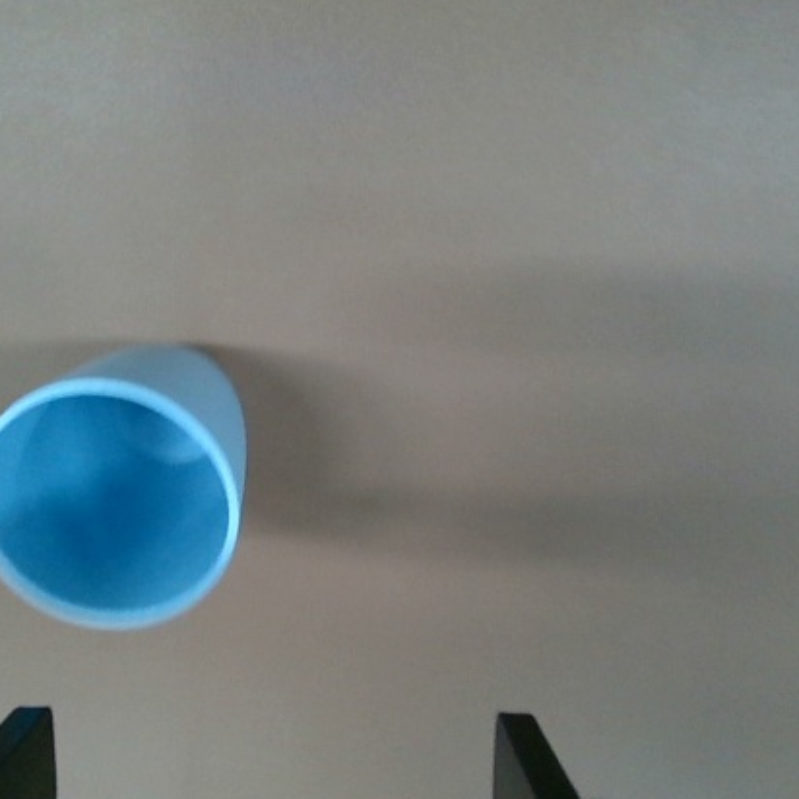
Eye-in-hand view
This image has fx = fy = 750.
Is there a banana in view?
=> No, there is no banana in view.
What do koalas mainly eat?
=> Eucalyptus leaves
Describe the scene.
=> A blue cup stands at the left on a plain greyish surface, with its open top facing the camera. Soft shadows stretch across the surface to its right. Two dark gripper fingertips show at the bottom edge.
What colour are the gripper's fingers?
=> Black or very dark
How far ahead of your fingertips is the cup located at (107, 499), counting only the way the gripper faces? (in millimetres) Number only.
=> 128
